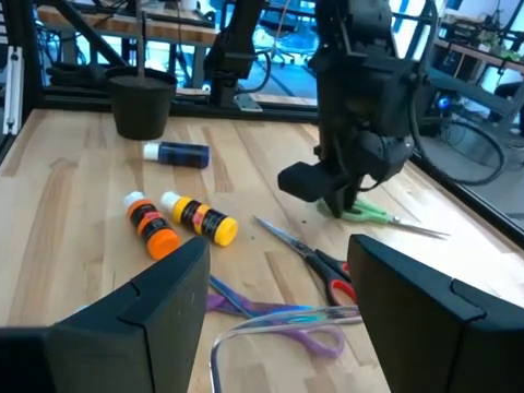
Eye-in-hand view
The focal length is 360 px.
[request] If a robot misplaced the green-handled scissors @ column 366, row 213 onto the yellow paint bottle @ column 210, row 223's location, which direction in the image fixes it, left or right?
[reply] right
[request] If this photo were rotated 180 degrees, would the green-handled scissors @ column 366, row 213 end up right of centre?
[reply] no
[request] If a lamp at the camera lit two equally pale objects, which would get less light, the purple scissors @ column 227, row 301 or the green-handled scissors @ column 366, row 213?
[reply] the green-handled scissors
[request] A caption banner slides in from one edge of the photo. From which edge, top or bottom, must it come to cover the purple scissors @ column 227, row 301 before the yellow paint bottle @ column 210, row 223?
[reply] bottom
